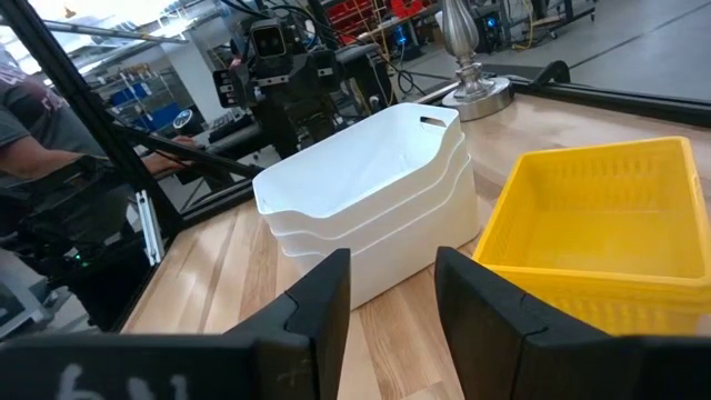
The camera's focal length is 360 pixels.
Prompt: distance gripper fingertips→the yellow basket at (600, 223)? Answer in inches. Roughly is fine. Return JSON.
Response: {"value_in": 11}

